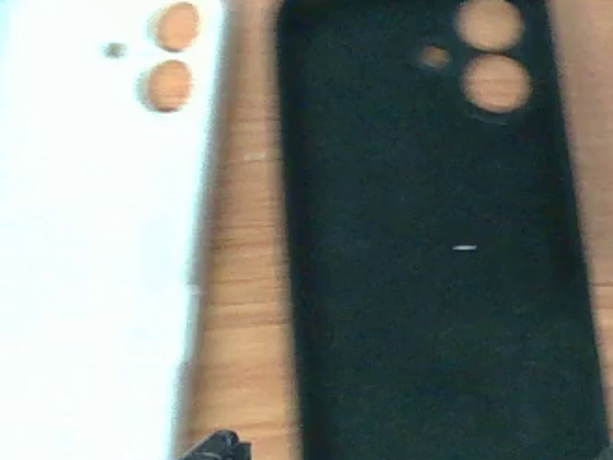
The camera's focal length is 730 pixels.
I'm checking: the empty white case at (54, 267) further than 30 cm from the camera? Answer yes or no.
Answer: no
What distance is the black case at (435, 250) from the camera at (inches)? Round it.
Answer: 7 in
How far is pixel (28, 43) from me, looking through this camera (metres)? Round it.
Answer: 0.22 m
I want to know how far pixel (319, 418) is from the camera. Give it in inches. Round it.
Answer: 7 in
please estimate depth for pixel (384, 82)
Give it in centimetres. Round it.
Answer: 20 cm
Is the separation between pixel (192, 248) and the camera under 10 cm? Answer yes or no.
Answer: no
